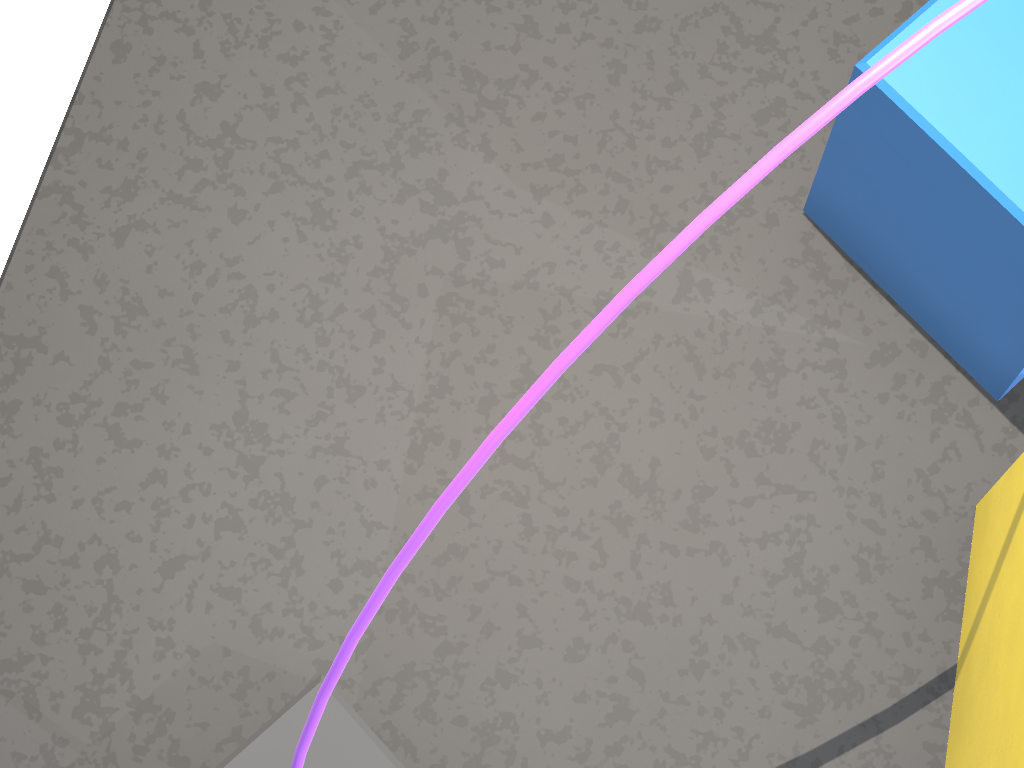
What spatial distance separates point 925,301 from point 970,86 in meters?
0.097

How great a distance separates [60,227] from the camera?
688 mm

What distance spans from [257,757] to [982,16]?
0.297 meters

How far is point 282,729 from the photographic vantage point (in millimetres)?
613

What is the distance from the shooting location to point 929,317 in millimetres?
665

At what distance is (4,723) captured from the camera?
64.0 cm

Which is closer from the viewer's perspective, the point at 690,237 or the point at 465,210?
the point at 690,237

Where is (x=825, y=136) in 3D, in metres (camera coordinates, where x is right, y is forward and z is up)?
(0.105, 0.698, 0.083)

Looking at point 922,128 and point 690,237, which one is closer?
point 690,237

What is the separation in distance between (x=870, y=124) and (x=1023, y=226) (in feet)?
0.190

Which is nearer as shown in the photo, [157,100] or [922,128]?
[922,128]

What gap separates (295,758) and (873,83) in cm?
25.2

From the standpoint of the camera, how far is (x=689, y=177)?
694mm

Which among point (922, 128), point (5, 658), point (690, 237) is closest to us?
point (690, 237)

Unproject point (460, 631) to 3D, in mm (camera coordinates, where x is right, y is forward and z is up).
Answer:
(-16, 649, -77)

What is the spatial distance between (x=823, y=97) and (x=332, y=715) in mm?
265

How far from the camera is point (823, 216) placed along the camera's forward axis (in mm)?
677

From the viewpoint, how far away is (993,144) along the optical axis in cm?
57.5

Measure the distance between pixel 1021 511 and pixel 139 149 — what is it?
311 mm

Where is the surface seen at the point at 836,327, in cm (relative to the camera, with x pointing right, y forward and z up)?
(10.5, 67.8, 1.8)

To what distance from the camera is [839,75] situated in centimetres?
70.5

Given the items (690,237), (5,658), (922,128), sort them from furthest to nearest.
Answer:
(5,658)
(922,128)
(690,237)

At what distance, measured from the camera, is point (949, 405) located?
67.0 centimetres
